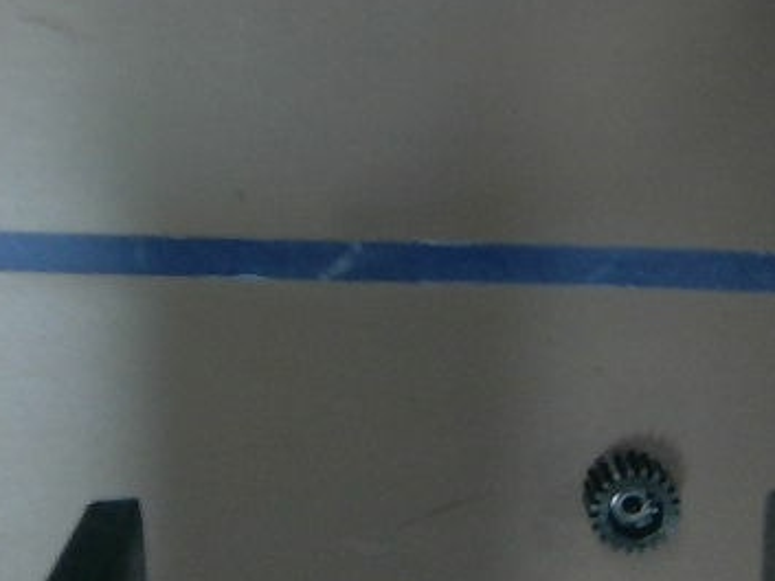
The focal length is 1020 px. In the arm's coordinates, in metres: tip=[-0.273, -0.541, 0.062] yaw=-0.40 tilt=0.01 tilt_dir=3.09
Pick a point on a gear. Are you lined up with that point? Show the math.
Gear: at (629, 494)
Spot straight below the gripper: (427, 349)
Gap right in the picture ≈ 0.048 m
Gap up in the picture ≈ -0.036 m
Picture right, in the arm's axes = (cos(yaw), sin(yaw)) = (cos(-0.40), sin(-0.40)) = (0.921, -0.389)
Picture up, in the arm's axes = (-sin(yaw), cos(yaw)) = (0.389, 0.921)
Move = gap right * picture right + gap up * picture up = 0.048 * (0.921, -0.389) + (-0.036) * (0.389, 0.921) = (0.030, -0.052) m
New position = tip + move = (-0.273, -0.541) + (0.030, -0.052) = (-0.243, -0.593) m
Length of the move = sqrt(0.030^2 + (-0.052)^2) = 0.060 m
Lined up (within 0.02 m)? 0.060 >= 0.02, so no
